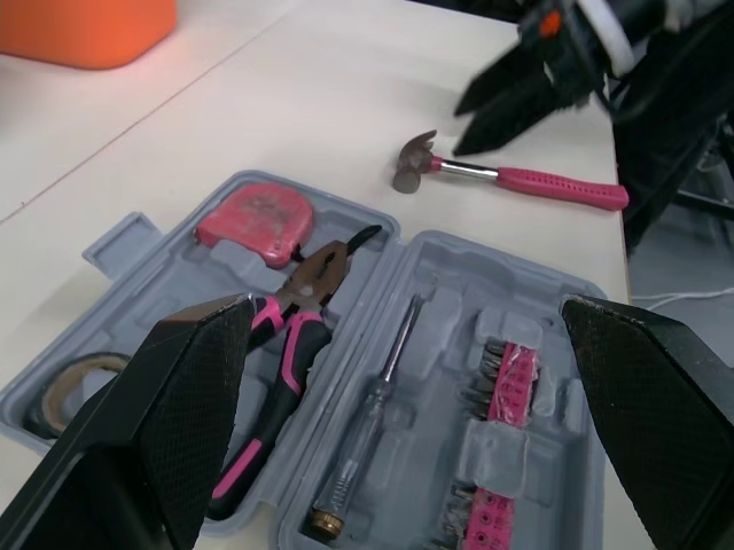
- the spot at pixel (91, 330) camera range: 22 centimeters
- depth of the screwdriver at (374, 401): 21 centimeters
- the spot at pixel (586, 179) vs the spot at pixel (44, 423) depth delta: 18 centimeters
- camera depth of the spot at pixel (461, 411): 22 centimeters
- the spot at pixel (531, 520) depth estimate: 19 centimeters
- distance from camera to the spot at pixel (82, 384): 21 centimeters
- depth of the spot at pixel (497, 210): 33 centimeters
